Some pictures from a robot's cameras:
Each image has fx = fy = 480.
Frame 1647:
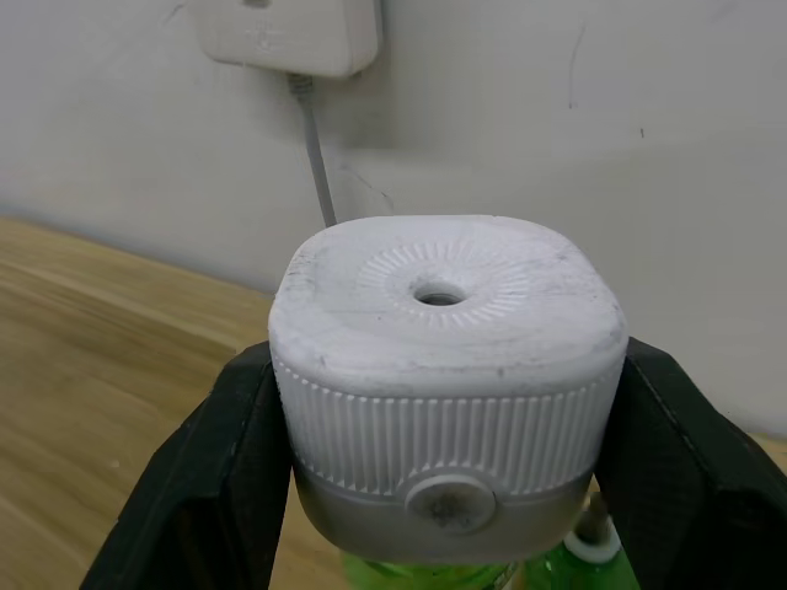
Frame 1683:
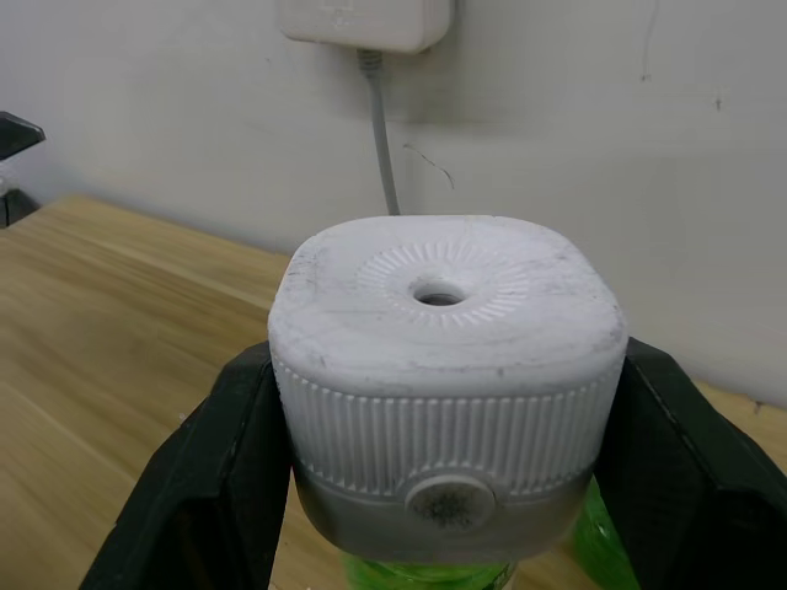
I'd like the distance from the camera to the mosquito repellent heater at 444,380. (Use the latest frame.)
about 2.4 inches
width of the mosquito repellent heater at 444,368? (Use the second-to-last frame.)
about 2.0 inches
